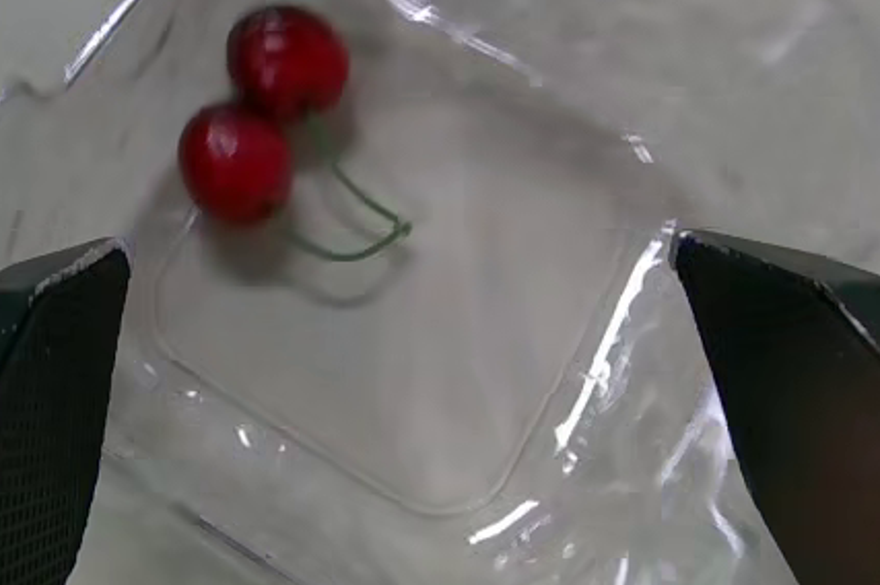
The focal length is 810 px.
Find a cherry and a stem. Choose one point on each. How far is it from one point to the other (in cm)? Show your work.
Cherry: at (287, 60), depth ≈ 20.3 cm
Stem: at (398, 235), depth ≈ 21.5 cm
Gap across the image ≈ 5.3 cm
Depth gap = 21.5 − 20.3 = 1.2 cm
Distance = √(gap across the image² + depth gap²) = √(5.3² + 1.2²) = 5.4 cm
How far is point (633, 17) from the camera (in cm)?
23.5
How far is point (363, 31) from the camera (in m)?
0.231
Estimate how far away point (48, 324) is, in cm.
7.3
